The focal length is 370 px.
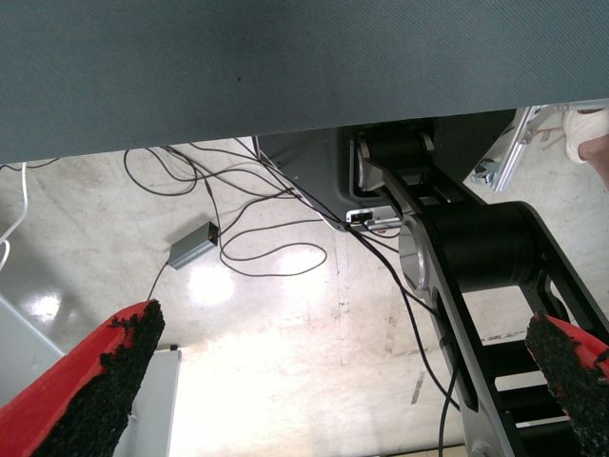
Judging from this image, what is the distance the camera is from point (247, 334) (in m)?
1.807

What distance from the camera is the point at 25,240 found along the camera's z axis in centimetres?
137.1

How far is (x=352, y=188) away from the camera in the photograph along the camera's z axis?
0.897m

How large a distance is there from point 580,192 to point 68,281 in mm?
2074

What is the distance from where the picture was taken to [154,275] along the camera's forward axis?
1.561m

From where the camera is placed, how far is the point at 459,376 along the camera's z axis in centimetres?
40.2

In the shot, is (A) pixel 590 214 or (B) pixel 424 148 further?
(A) pixel 590 214

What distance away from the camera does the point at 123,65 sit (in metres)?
0.157

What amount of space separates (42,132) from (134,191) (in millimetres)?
1224

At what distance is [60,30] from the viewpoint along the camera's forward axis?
145 millimetres

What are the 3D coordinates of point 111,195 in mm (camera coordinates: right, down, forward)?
(-694, -132, 1288)

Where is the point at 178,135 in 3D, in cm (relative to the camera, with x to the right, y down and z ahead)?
(-6.5, -4.8, 18.3)

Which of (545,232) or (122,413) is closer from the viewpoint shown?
(122,413)

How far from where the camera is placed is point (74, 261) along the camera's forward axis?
1459mm

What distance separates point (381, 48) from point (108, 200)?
1.354m

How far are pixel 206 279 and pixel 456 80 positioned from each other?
4.737 ft

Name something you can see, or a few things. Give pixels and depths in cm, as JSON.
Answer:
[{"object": "black arm link", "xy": [477, 248], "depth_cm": 46.7}]

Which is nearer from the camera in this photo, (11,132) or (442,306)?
(11,132)
